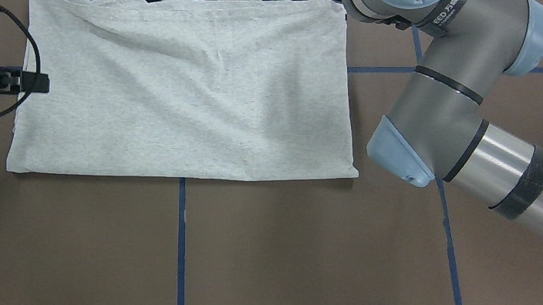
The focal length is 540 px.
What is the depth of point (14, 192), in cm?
82.3
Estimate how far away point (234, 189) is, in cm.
82.8
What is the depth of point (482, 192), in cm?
54.1
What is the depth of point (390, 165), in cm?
56.1
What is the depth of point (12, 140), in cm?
84.5
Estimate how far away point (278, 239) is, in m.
0.799
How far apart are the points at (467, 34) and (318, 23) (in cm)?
39.6
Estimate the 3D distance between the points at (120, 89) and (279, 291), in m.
0.400
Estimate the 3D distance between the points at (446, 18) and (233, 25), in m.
0.439
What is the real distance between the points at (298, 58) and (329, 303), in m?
0.389
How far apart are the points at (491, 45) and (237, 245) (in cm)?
43.4
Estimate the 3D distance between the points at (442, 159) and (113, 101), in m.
0.508
